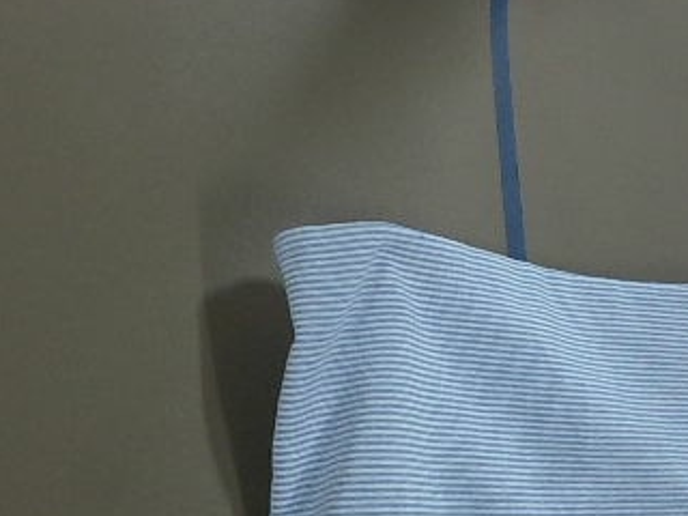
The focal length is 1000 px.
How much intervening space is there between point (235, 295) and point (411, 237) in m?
0.07

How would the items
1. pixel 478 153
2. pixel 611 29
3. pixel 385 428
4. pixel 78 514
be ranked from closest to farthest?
1. pixel 78 514
2. pixel 385 428
3. pixel 478 153
4. pixel 611 29

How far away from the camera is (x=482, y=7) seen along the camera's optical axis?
486 millimetres

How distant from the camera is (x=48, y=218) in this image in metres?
0.35

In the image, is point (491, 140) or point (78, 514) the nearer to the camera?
point (78, 514)

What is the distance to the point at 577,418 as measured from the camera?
40.4cm

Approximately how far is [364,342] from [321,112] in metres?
0.12

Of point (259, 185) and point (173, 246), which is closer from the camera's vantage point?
point (173, 246)

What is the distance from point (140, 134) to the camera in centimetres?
37.9

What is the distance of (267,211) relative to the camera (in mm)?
393

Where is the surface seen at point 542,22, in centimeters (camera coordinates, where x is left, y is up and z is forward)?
(-9.7, 11.6, 50.2)

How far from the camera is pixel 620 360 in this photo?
426mm

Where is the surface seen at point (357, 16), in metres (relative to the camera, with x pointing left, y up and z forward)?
(-0.006, 0.107, 0.449)

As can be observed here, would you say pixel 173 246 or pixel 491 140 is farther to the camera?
pixel 491 140

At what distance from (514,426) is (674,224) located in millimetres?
163

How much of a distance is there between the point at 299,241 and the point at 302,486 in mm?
85

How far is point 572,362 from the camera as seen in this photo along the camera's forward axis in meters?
0.41

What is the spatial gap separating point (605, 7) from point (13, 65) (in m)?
0.31

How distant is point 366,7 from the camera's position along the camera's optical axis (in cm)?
45.3

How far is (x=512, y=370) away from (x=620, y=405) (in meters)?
0.06

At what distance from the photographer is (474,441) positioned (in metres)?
0.38

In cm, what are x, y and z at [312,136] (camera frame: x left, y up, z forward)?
(1.3, 5.0, 41.5)

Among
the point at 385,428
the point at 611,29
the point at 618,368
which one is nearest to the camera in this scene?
the point at 385,428
